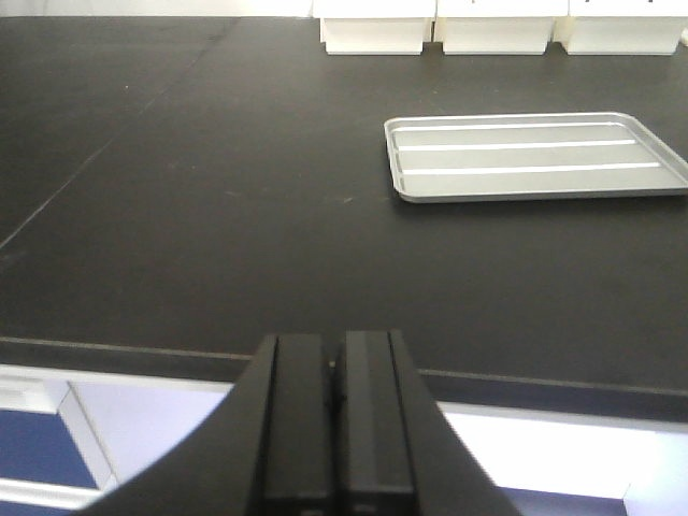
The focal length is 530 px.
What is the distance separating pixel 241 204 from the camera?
417mm

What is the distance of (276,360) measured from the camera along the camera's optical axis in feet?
0.346

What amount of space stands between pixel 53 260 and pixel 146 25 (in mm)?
669

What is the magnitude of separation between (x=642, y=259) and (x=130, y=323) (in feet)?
1.066

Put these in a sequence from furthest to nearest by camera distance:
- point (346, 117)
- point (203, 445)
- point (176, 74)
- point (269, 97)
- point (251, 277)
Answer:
point (176, 74), point (269, 97), point (346, 117), point (251, 277), point (203, 445)

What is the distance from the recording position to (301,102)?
0.592m

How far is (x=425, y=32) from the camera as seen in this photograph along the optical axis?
0.709 m

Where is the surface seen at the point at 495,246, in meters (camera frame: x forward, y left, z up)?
(0.363, -0.110, -0.006)

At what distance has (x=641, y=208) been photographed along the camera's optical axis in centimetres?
39.7

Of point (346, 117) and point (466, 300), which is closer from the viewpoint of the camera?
point (466, 300)

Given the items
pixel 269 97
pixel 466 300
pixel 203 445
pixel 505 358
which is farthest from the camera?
pixel 269 97

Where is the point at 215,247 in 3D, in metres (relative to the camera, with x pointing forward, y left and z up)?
(0.373, 0.083, -0.007)

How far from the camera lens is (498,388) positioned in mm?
280

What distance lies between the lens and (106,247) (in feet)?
1.235

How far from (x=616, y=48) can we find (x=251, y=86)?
46.0 cm

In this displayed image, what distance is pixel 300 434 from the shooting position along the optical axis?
8.7cm

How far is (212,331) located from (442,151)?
26.8cm

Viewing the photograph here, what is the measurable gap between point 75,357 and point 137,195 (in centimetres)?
16.1

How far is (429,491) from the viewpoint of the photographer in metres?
0.069

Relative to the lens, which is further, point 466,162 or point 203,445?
point 466,162

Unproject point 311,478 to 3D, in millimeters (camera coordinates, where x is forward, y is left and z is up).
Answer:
(77, 3, -35)

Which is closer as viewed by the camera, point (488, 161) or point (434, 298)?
point (434, 298)

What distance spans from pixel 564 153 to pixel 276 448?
449 millimetres
